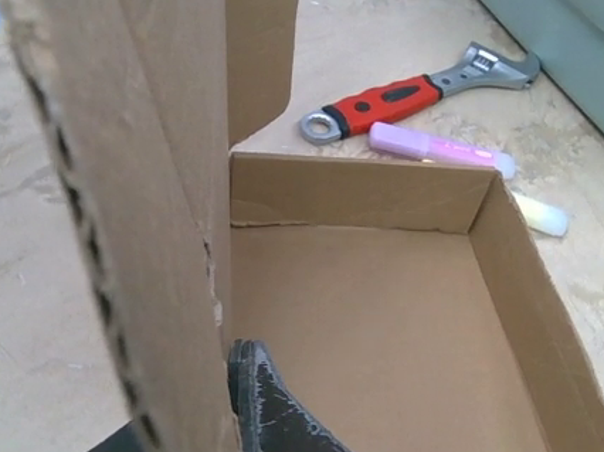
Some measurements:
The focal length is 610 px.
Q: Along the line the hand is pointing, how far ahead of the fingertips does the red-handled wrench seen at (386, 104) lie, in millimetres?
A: about 349 mm
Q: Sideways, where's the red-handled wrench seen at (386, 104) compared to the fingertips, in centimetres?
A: right by 10.7 cm
